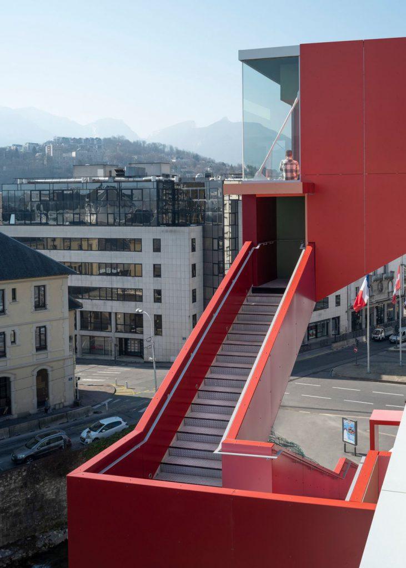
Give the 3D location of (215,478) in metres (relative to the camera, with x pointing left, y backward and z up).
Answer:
(-0.21, -11.21, -3.20)

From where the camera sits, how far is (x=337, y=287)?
1527 cm

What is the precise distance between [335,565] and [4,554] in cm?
2889

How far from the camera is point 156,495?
8414mm

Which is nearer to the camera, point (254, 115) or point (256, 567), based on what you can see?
point (256, 567)

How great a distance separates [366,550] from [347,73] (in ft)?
37.2

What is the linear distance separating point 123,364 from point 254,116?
1989 inches

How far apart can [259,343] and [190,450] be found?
11.3 ft

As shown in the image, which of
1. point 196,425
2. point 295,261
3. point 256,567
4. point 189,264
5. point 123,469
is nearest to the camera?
point 256,567

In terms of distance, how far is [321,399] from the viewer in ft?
166

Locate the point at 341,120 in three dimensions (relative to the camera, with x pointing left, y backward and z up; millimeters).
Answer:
(-2970, -14609, 3510)

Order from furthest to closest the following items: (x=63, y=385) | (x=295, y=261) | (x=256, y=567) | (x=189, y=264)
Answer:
1. (x=189, y=264)
2. (x=63, y=385)
3. (x=295, y=261)
4. (x=256, y=567)

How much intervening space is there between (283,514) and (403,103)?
31.5ft

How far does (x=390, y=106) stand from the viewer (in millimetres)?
14289

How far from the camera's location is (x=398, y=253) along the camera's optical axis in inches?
576

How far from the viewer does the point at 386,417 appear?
1091cm

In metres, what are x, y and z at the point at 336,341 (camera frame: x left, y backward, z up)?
(-13.42, -68.50, -5.76)

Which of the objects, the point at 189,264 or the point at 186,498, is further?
the point at 189,264

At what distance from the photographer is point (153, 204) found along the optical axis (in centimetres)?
6662

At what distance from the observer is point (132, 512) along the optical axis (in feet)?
27.9

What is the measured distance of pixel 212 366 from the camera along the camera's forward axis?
45.2 ft

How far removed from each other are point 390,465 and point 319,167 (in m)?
9.52

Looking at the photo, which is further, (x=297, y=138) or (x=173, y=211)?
(x=173, y=211)
